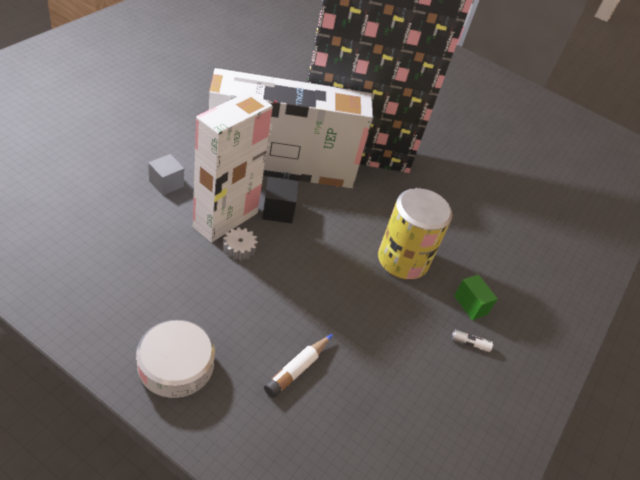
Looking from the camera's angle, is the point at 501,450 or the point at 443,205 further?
the point at 443,205

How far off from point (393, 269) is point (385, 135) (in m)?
0.232

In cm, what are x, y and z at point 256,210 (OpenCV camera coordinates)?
(-9.1, -4.2, 89.8)

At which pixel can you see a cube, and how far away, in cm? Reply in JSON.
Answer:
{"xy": [166, 174], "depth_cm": 87.6}

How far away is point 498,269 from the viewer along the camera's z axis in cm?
91.3

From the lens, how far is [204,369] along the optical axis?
2.252 feet

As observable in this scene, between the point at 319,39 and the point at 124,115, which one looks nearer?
the point at 319,39

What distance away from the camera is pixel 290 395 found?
0.721 metres

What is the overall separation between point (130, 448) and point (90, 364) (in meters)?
0.710

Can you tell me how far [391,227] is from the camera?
0.830 m

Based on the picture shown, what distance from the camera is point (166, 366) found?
0.680 m

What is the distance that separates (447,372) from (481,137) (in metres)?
0.509

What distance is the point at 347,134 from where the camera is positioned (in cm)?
89.8

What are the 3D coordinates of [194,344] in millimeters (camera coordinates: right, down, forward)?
(-141, 117, 704)

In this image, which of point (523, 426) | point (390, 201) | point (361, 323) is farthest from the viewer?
point (390, 201)

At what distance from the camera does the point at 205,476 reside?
2.111 ft

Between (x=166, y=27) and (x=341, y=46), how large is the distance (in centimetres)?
47.6

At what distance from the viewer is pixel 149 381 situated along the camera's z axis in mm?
676
